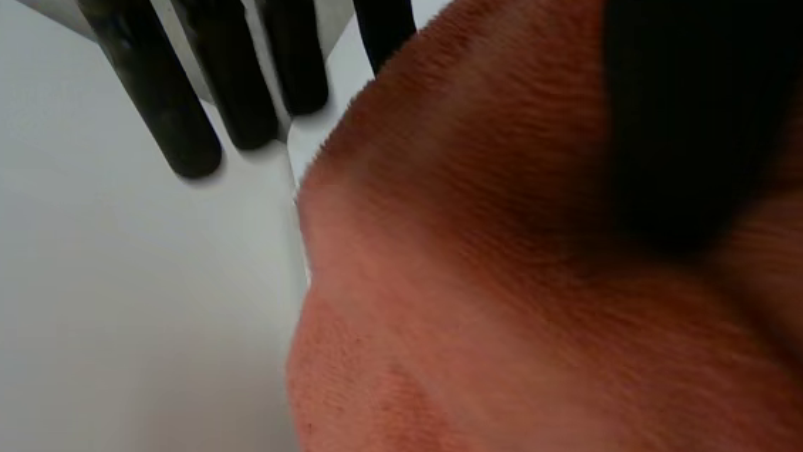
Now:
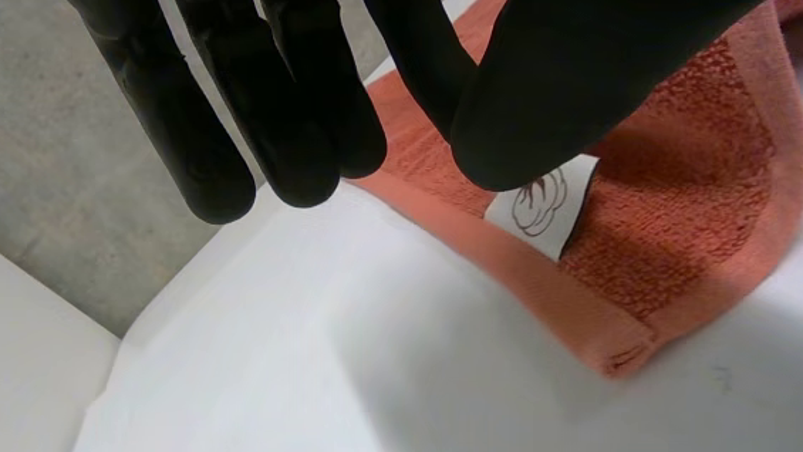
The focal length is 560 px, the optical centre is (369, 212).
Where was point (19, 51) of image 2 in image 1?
out of view
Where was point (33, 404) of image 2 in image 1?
[240, 195]
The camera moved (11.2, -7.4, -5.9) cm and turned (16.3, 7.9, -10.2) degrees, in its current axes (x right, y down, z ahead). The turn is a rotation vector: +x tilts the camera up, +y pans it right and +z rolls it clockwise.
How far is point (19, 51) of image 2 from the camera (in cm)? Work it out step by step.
In image 1: out of view, so can't triangulate
Depth by eye ≈ 56.0 cm
